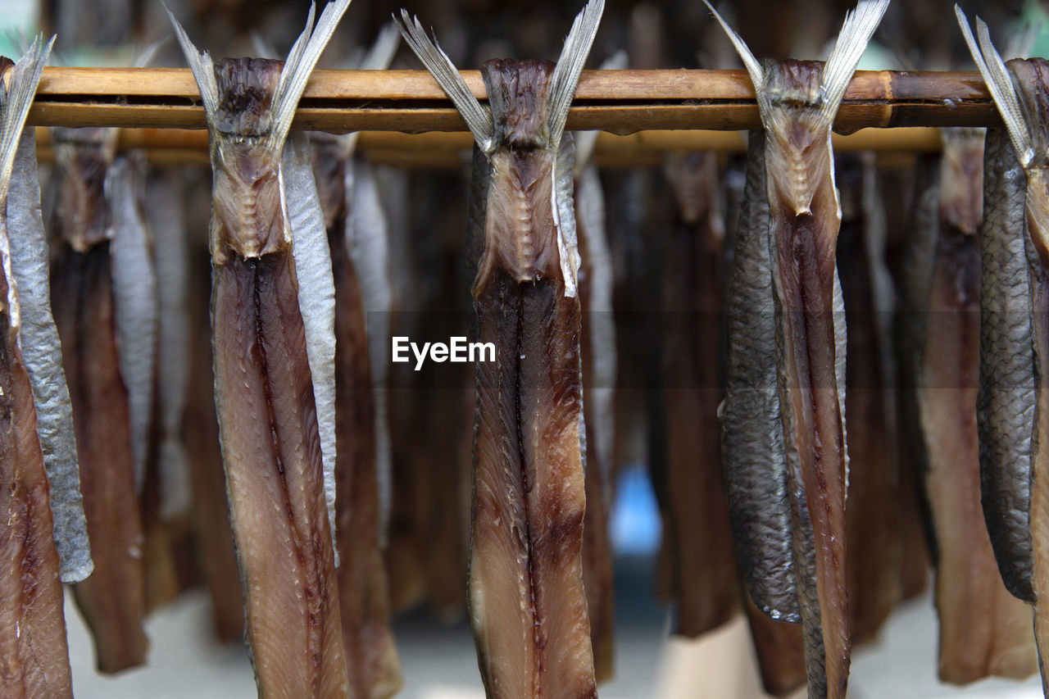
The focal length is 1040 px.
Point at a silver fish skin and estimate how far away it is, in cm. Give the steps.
Position in the image: (1010, 316)
Endpoints: (980, 22), (1014, 593)
Apparent size = √((1014 - 980)² + (593 - 22)²) = 572 px
Real size ≈ 21.2 cm
Depth = focal length × real size / apparent size = 1040 × 21.2 / 572 = 38.5 cm
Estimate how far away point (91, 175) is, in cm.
40.0
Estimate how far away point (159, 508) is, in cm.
51.1
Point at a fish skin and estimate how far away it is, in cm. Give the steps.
Position in the image: (955, 441)
Endpoints: (947, 134), (973, 680)
Apparent size = √((973 - 947)² + (680 - 134)²) = 547 px
Real size ≈ 22.8 cm
Depth = focal length × real size / apparent size = 1040 × 22.8 / 547 = 43.3 cm
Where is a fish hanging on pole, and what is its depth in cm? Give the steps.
Position in the image: (359, 391)
Endpoints: (370, 695), (380, 34)
Apparent size = √((380 - 370)² + (695 - 34)²) = 661 px
Real size ≈ 27.3 cm
Depth = focal length × real size / apparent size = 1040 × 27.3 / 661 = 43.0 cm
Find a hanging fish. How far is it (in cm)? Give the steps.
Position in the image: (599, 393)
Endpoints: (599, 683), (604, 63)
Apparent size = √((604 - 599)² + (683 - 63)²) = 620 px
Real size ≈ 26.1 cm
Depth = focal length × real size / apparent size = 1040 × 26.1 / 620 = 43.8 cm
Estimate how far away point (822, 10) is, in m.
0.490
